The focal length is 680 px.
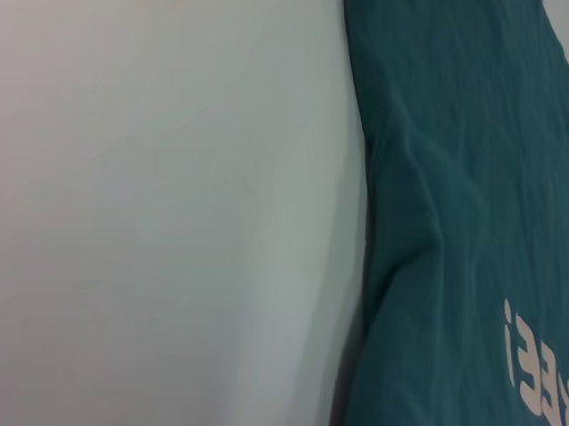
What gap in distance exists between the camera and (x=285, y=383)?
19.0 centimetres

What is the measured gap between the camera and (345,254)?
0.239 metres

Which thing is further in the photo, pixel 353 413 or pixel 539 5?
pixel 539 5

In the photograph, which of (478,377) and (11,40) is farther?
(478,377)

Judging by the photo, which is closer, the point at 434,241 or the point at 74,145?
the point at 74,145

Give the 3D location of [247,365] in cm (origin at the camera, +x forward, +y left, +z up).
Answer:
(17.8, 1.0, -4.0)

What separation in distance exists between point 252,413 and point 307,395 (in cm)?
2.7

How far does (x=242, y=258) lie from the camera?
0.187 meters

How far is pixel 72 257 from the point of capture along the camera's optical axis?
0.139m

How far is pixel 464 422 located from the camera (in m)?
0.277

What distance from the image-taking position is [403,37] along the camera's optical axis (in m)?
0.343

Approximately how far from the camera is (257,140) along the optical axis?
20.9cm

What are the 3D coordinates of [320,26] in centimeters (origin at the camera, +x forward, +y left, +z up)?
(27.0, -1.4, 7.4)

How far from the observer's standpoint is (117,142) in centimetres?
15.9

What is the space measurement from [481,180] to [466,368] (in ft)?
0.455

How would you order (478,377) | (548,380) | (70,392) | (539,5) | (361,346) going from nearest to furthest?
(70,392) < (361,346) < (478,377) < (548,380) < (539,5)

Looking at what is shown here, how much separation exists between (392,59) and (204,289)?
188mm

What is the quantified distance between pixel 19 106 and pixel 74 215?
24mm

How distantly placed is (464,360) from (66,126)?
0.683 ft

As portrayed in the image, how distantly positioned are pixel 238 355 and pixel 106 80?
2.98 inches

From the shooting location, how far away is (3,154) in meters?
0.132

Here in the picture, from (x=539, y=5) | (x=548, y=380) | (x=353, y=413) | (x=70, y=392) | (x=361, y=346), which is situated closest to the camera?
(x=70, y=392)

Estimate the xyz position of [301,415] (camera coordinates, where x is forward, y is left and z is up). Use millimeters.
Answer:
(192, -5, -58)
